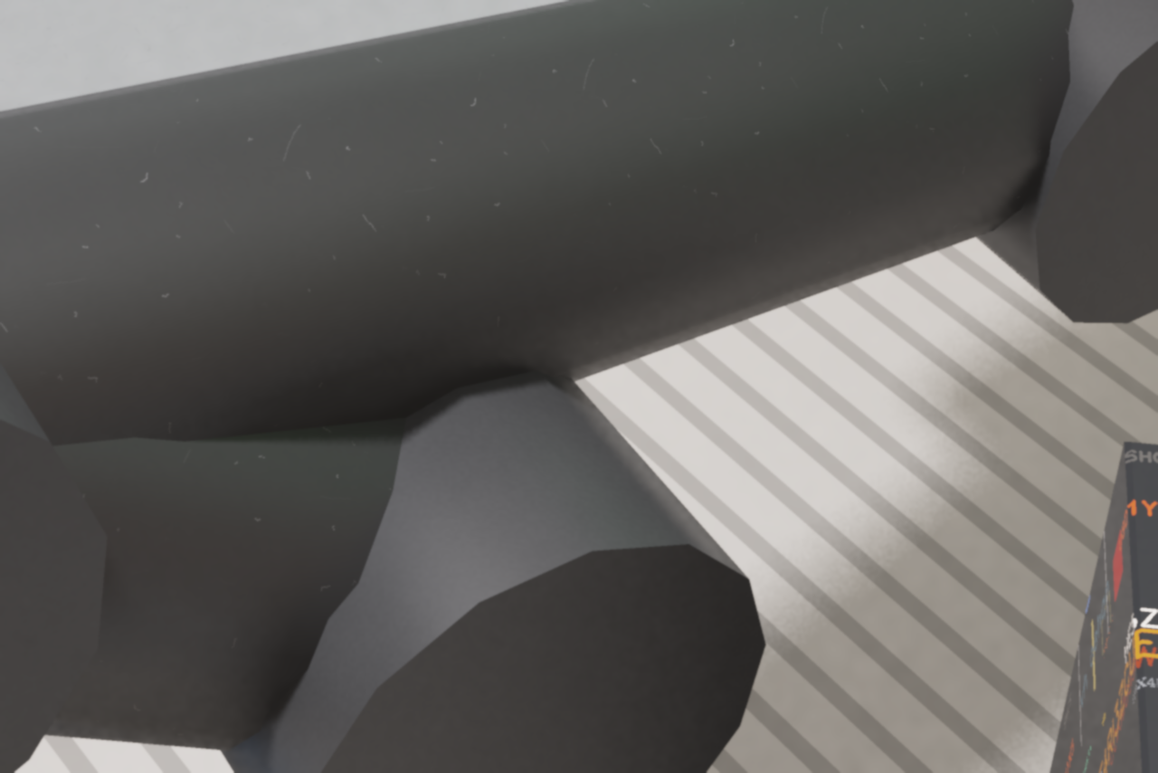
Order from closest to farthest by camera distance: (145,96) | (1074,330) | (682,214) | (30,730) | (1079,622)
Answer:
(30,730) → (145,96) → (682,214) → (1079,622) → (1074,330)

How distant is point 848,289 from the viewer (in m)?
0.690

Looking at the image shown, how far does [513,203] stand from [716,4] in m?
0.069

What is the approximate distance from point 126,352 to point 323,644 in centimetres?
5.2

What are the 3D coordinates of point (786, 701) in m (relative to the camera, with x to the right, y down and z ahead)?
(0.051, 0.078, 0.576)

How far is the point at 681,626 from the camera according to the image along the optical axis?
0.330 meters

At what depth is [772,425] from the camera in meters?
0.647

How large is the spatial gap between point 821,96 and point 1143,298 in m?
0.122

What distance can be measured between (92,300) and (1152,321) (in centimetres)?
46.0

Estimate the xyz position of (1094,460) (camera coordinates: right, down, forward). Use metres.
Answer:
(0.141, 0.020, 0.637)

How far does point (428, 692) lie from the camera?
307mm

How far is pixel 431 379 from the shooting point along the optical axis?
1.063 ft

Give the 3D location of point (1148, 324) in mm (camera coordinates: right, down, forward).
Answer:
(166, -18, 678)

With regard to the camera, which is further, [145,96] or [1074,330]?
[1074,330]

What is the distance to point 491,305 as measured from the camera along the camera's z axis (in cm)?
32.6

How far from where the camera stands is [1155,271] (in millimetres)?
465

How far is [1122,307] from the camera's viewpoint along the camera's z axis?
1.531ft

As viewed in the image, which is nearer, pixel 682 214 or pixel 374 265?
pixel 374 265

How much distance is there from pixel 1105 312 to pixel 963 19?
83 mm

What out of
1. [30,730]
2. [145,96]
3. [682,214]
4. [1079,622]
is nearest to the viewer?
[30,730]

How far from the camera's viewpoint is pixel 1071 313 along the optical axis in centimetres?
45.8

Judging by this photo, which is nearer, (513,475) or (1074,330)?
(513,475)

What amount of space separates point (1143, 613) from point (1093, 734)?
0.113ft
